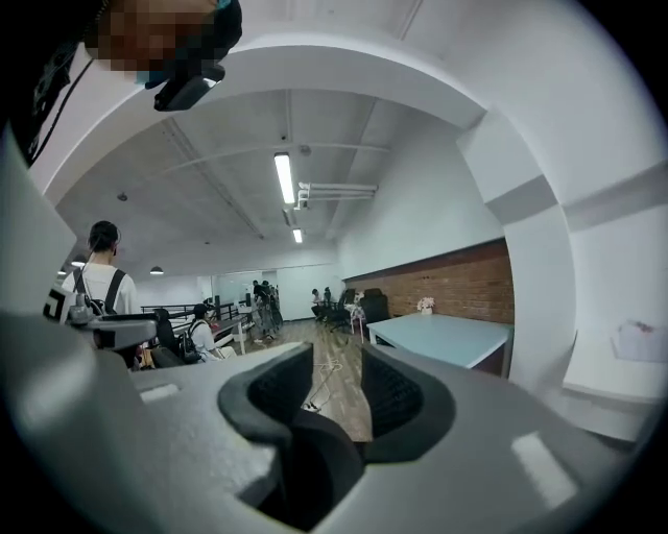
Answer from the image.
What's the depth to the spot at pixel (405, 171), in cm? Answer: ~174.7 cm
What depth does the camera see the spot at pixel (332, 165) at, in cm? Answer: ~252.1 cm
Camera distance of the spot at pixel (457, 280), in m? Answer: ~1.372 m
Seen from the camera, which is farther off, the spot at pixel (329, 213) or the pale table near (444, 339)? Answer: the spot at pixel (329, 213)
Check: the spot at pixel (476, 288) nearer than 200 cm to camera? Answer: yes
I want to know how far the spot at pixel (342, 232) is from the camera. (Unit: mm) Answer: ~5141 mm
